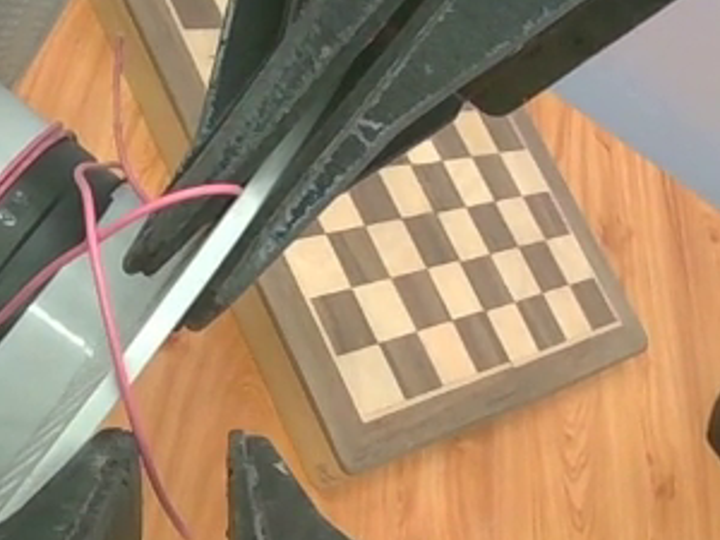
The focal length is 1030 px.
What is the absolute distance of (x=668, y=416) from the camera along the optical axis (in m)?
0.69

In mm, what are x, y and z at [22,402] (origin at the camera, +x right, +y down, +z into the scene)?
(-62, 24, 182)

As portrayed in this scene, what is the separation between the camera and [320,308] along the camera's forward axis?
0.49 m

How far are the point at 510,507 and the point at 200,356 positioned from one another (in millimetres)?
196

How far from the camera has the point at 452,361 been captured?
537mm

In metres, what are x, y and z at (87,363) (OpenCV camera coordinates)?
(-0.049, 0.017, 0.180)

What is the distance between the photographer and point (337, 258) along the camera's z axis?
0.52 meters

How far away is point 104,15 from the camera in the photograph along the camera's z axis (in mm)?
517

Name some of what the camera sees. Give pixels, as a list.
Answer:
- thin pink cable (97, 253)

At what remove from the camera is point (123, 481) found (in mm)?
129

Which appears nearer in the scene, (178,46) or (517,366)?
(178,46)

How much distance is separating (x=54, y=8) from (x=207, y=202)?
0.399 feet

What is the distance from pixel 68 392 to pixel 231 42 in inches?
2.68

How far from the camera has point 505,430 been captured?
22.81 inches

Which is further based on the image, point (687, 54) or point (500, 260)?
point (687, 54)

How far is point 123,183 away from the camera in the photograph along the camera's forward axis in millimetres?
213

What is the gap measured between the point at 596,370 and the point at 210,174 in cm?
50.4

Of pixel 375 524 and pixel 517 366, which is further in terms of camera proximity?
pixel 517 366
